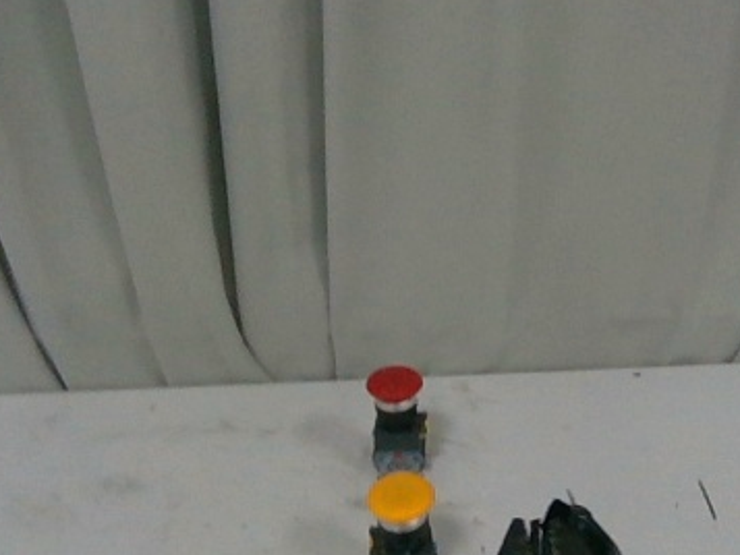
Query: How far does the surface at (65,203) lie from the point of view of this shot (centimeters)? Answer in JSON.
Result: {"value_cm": 60.5}
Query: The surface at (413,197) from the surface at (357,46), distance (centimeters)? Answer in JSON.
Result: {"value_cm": 11.1}
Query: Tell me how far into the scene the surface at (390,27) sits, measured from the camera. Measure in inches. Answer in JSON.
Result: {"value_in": 20.6}
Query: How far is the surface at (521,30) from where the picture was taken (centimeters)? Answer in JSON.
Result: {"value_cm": 52.2}
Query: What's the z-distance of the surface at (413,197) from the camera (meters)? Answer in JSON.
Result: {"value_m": 0.585}
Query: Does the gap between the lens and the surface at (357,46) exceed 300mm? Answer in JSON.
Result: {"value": true}
